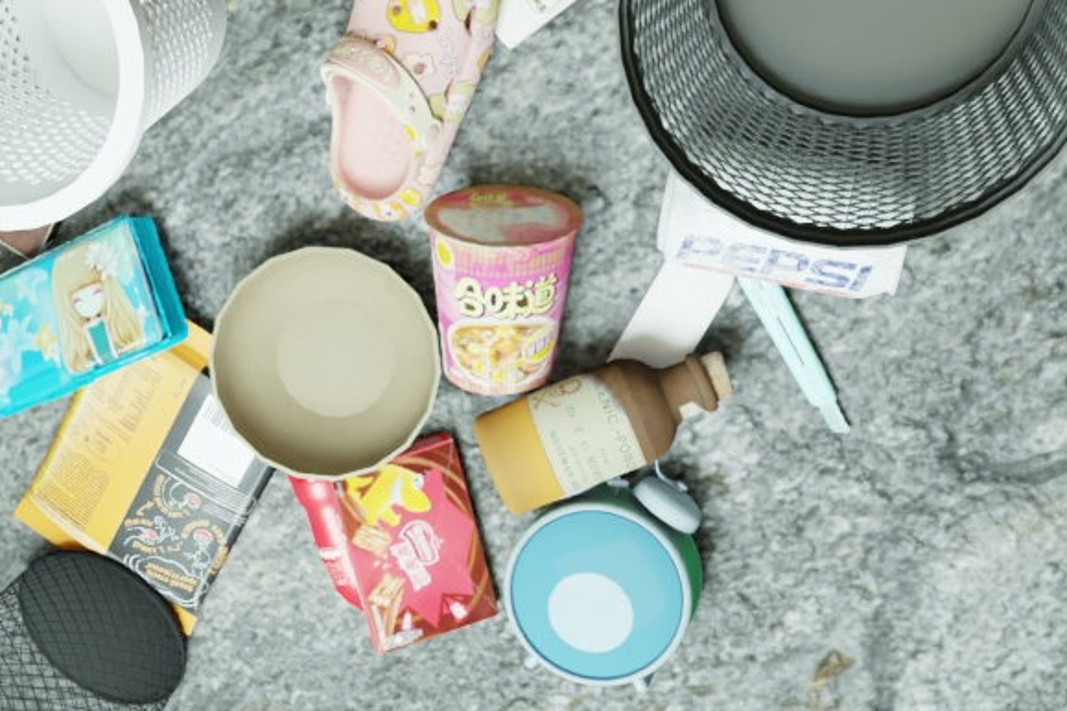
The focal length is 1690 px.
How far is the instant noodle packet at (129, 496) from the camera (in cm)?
120.7
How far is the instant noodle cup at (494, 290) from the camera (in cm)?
105.4
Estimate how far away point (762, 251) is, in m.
0.95
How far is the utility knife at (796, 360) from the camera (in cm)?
104.2
